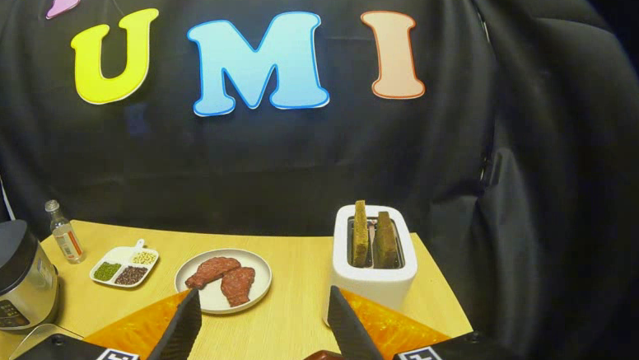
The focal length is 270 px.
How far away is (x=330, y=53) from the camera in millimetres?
612

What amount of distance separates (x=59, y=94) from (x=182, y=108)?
481 mm

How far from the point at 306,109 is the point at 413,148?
0.334 meters

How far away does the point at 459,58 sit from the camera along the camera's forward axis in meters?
0.652

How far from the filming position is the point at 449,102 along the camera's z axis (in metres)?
0.691

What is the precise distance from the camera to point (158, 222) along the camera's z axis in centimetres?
66.3

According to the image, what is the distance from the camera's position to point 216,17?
530 mm

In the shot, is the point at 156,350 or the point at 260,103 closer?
the point at 156,350

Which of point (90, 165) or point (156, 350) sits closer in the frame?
point (156, 350)

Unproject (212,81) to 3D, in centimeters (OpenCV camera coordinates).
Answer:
(-25.2, -28.1, 57.5)

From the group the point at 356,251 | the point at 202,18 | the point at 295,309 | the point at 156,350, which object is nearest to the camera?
the point at 156,350

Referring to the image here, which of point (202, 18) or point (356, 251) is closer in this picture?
point (356, 251)

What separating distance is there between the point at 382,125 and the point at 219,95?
43.2cm

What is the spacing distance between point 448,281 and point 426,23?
35.47 inches

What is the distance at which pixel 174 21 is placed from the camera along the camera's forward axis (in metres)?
0.506

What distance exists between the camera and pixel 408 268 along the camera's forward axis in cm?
30.6

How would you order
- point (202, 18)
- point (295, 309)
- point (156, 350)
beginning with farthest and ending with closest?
1. point (202, 18)
2. point (295, 309)
3. point (156, 350)

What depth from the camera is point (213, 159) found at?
0.636m

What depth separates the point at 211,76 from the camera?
22.44 inches

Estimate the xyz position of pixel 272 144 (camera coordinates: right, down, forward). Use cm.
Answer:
(-11.5, -10.1, 64.9)

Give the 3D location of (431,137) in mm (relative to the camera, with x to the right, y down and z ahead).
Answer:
(336, -141, 727)

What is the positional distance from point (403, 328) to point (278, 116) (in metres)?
0.606

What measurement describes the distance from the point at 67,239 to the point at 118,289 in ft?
0.714
